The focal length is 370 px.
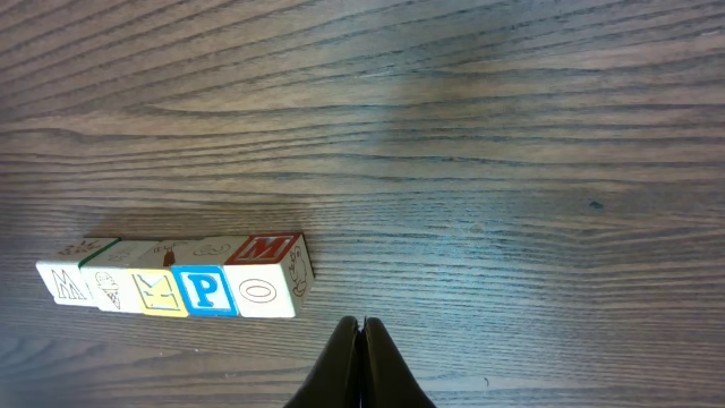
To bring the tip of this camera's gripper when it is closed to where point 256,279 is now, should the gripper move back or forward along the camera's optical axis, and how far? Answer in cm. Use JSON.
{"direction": "forward", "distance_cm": 7.5}

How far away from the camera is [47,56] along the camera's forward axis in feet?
0.592

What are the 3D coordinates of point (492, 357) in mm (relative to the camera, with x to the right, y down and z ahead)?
(71, 83, 195)

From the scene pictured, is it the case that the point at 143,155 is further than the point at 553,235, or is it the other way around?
the point at 143,155

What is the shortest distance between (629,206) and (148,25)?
22.0 centimetres

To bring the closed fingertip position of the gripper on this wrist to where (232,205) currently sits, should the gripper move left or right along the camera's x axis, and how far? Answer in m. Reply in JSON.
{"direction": "left", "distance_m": 0.066}

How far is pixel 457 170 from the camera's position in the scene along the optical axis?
159 mm

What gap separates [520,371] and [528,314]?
3.8cm

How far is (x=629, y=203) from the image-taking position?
0.149m

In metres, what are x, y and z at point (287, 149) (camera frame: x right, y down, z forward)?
(-0.034, -0.025, 0.172)

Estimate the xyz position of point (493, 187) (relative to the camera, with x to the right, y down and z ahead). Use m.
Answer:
(0.058, -0.006, 0.158)

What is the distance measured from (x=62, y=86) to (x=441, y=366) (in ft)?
0.820

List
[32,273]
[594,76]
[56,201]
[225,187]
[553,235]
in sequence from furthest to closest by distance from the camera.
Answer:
[32,273]
[56,201]
[225,187]
[553,235]
[594,76]

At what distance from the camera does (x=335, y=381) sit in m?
0.062

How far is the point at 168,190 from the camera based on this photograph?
0.651ft

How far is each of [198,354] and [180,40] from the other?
0.199 meters

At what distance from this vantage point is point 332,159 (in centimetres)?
16.9

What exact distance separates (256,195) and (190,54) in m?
0.071

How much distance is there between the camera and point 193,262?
178mm

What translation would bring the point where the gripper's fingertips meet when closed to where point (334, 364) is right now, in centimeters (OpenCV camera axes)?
(-0.4, -0.5, -2.7)

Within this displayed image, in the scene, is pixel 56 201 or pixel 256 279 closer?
pixel 256 279

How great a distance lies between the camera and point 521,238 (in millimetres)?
165

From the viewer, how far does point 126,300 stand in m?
0.197

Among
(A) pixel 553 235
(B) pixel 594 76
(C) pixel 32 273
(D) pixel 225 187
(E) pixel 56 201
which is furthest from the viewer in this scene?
(C) pixel 32 273

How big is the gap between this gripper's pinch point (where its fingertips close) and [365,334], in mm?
11

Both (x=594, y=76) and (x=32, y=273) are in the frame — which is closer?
(x=594, y=76)

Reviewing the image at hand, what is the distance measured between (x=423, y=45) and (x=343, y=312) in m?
0.142
